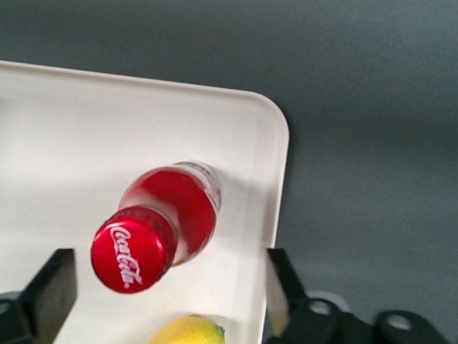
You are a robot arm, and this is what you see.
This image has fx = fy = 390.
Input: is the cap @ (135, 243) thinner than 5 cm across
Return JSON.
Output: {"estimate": true}
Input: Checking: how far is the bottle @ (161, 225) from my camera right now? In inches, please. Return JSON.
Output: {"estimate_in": 5.1}
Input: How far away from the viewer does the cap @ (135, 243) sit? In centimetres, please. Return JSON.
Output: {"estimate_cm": 12.4}
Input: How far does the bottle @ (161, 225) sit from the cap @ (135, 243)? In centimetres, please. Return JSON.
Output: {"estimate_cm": 1.1}
